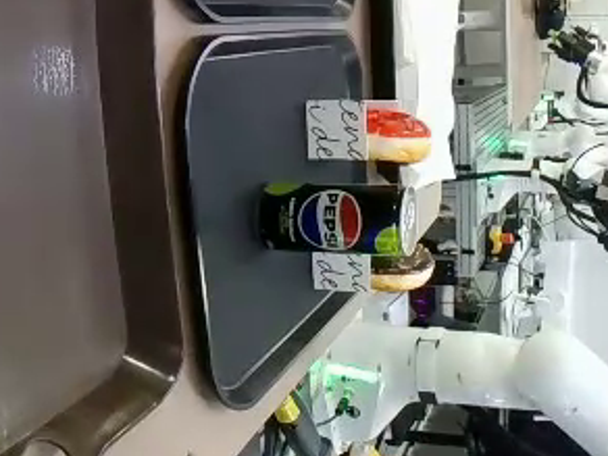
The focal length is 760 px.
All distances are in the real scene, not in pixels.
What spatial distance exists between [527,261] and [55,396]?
2.67 meters

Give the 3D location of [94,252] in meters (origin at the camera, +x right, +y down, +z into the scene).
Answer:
(-0.111, 0.013, 0.391)

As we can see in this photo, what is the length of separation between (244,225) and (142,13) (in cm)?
21.0

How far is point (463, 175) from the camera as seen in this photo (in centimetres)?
251.3

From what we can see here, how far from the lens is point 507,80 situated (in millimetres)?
2444

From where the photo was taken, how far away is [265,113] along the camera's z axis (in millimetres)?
578

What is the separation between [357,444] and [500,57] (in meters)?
1.64

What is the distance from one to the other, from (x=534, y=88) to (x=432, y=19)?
82.75 inches

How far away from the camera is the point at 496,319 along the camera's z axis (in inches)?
110.77

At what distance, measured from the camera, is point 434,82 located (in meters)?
0.88

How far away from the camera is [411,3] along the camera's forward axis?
30.54 inches

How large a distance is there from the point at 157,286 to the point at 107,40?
0.448 feet

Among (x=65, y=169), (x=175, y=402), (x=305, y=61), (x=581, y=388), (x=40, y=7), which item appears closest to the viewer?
(x=40, y=7)

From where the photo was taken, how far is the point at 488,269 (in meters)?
2.77

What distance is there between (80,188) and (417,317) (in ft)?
8.67

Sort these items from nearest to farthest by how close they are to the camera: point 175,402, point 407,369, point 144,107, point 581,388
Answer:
1. point 144,107
2. point 175,402
3. point 581,388
4. point 407,369

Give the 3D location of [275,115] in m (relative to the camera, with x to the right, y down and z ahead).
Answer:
(-0.023, -0.089, 0.593)

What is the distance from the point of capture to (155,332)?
0.42 meters

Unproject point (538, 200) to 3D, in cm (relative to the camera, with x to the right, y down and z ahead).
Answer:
(91.2, -10.6, 285.0)

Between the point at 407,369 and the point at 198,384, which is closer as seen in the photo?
the point at 198,384

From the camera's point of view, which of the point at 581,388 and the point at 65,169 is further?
the point at 581,388

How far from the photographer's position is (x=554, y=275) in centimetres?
278.6

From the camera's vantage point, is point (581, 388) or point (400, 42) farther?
point (581, 388)
